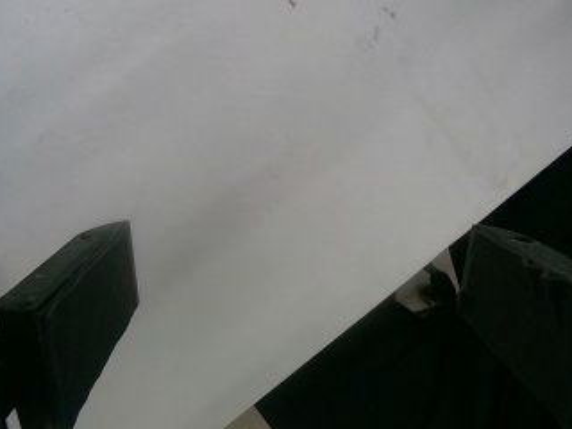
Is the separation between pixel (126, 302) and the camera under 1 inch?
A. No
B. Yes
A
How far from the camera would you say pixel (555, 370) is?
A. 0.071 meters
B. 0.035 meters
A
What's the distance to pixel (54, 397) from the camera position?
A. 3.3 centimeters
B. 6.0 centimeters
B
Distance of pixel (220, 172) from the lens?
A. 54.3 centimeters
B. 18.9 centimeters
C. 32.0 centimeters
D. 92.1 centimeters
B
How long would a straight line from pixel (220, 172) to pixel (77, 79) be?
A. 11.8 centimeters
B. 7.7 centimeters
B
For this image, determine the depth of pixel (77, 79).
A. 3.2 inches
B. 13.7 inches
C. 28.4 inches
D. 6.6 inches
D
